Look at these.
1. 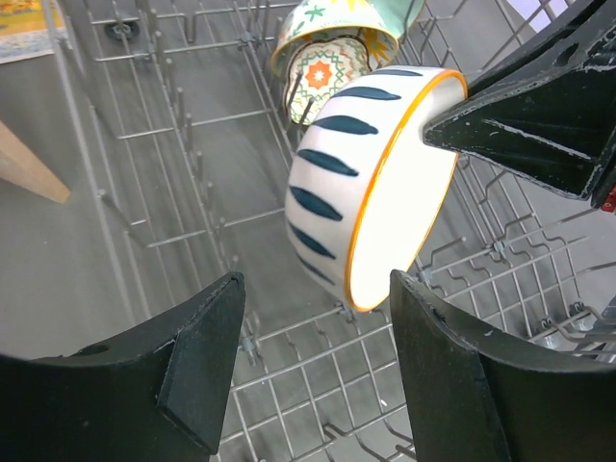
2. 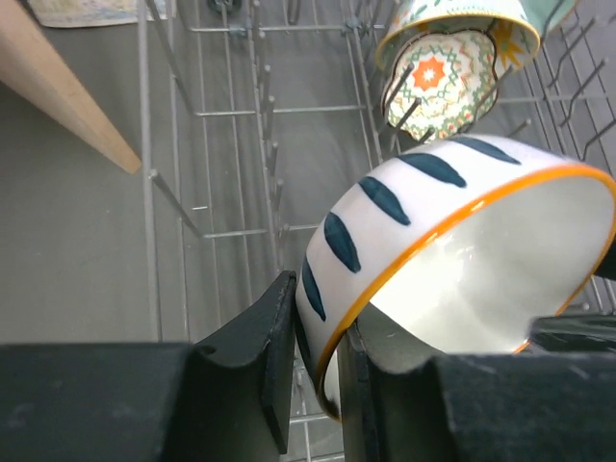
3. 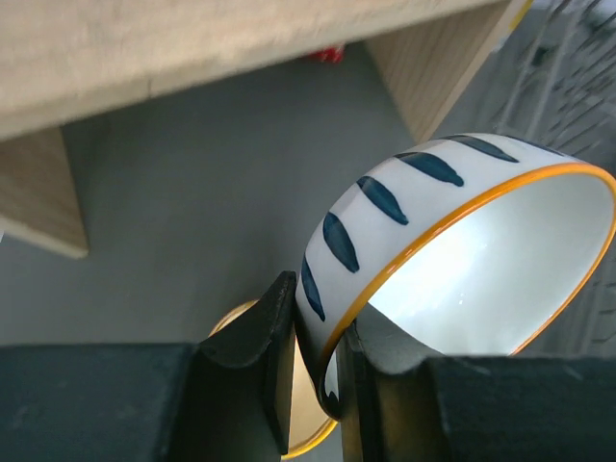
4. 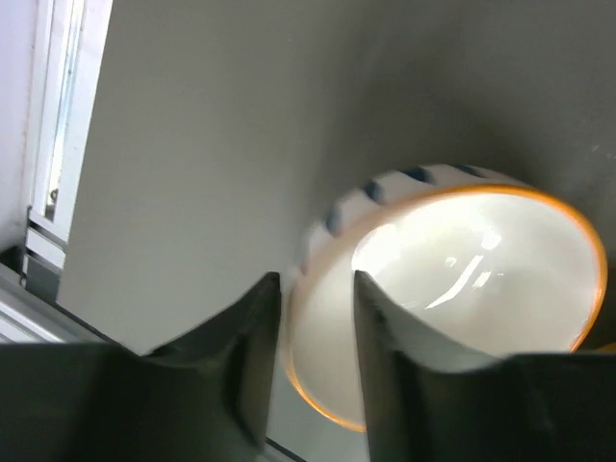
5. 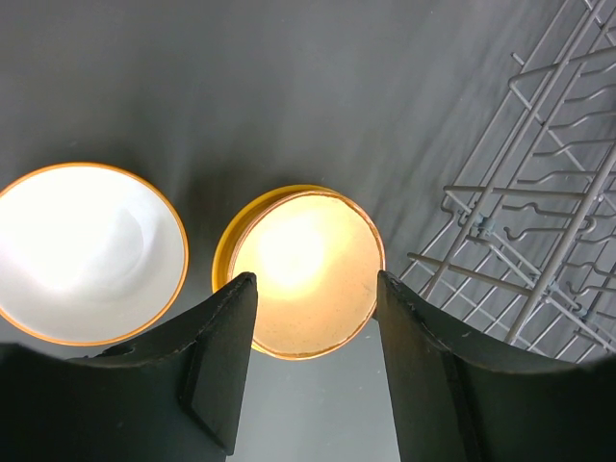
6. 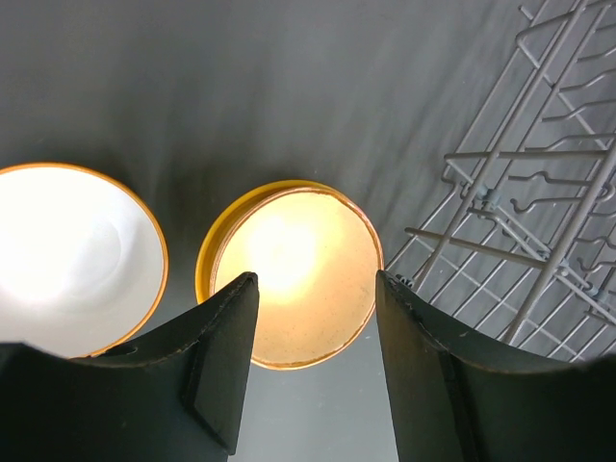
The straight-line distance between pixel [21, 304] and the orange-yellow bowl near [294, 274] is 17.0 cm.
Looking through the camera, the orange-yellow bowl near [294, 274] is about 28.3 cm away.
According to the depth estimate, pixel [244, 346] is 12.4 cm from the camera.
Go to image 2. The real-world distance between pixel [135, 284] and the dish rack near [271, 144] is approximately 17.7 cm.
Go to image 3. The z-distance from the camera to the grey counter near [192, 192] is 40.1 cm.
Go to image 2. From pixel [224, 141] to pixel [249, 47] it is 11.1 cm.
